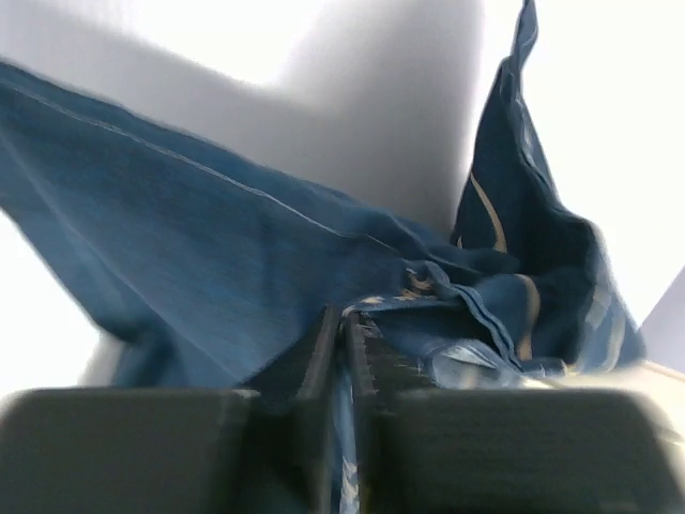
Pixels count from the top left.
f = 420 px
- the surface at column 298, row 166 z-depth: 11.2 in
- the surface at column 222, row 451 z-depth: 1.3 in
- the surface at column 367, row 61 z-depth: 10.6 in
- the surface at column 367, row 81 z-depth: 10.8 in
